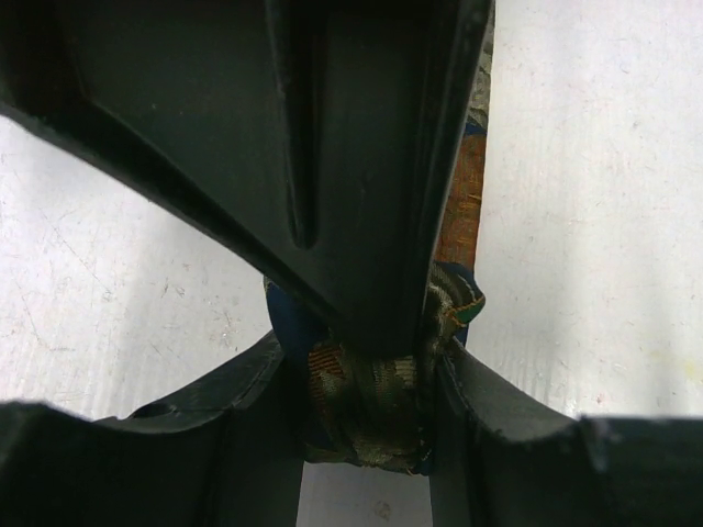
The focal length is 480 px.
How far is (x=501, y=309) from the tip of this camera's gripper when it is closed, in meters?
0.045

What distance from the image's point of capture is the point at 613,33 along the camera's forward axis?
0.584 ft

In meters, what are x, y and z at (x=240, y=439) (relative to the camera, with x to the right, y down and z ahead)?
(-0.017, 0.027, 0.072)

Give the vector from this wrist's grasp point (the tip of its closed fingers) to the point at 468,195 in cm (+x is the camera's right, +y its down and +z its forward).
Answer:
(3.5, -4.2, 1.4)

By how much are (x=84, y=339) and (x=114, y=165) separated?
0.115m

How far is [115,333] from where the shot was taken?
0.535ft

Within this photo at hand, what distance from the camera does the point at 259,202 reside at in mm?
79

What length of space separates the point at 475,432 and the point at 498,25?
0.174 m

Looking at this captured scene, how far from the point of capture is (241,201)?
7.9 cm

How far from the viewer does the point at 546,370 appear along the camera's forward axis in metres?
0.147

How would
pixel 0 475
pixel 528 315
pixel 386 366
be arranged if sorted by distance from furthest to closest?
1. pixel 528 315
2. pixel 386 366
3. pixel 0 475

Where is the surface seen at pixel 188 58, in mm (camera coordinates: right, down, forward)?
(-22, -28, 66)

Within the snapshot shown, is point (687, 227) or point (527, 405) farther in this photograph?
point (687, 227)

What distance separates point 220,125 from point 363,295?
0.038 meters

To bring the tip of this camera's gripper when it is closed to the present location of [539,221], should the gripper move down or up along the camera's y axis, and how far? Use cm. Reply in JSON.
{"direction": "up", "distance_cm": 3.3}

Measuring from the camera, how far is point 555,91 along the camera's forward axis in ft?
0.568

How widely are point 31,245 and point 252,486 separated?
0.143m

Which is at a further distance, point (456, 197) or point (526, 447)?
point (456, 197)

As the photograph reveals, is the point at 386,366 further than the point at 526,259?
No

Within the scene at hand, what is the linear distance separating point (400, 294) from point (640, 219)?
0.382 ft

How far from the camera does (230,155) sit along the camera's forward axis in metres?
0.074

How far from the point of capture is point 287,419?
0.104m

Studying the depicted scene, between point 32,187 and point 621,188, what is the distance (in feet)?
0.697

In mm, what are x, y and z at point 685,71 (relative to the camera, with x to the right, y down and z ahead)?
(127, -73, 171)

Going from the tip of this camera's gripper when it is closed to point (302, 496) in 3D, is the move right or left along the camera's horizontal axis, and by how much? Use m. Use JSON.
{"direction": "left", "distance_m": 0.020}

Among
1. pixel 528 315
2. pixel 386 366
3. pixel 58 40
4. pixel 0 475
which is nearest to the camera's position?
pixel 0 475

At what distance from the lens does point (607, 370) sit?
0.476 feet
